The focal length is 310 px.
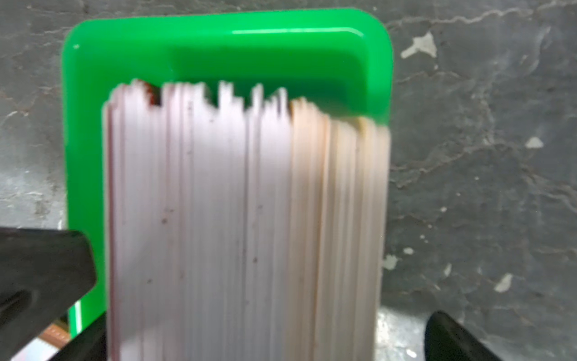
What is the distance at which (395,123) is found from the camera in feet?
0.36

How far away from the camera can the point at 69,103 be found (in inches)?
3.51

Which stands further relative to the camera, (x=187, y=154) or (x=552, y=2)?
(x=552, y=2)

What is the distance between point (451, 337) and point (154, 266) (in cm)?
8.0

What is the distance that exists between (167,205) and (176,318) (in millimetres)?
26

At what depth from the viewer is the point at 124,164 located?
0.245ft

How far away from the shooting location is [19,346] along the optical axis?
0.08 m

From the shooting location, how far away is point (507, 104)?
100 millimetres

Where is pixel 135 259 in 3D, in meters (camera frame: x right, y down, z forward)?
(-0.039, 0.018, 0.077)

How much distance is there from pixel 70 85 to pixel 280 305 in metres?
0.09

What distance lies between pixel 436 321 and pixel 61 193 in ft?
0.55

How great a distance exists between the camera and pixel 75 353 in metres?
0.08

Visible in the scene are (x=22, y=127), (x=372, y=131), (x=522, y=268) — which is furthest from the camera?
(x=22, y=127)

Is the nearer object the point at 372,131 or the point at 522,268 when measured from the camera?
the point at 372,131

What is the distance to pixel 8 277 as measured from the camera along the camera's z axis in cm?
7.5

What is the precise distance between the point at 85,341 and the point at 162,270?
28 mm

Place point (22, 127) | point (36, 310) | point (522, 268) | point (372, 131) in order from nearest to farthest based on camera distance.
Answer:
1. point (372, 131)
2. point (36, 310)
3. point (522, 268)
4. point (22, 127)

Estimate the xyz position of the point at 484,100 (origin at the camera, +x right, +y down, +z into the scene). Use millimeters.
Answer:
(65, -25, 101)

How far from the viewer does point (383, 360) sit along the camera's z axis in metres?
0.12

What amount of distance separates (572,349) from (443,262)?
46 mm

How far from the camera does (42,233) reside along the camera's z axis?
0.08 metres

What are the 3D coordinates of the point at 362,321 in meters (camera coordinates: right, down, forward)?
(0.015, 0.027, 0.067)

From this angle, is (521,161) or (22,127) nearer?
(521,161)
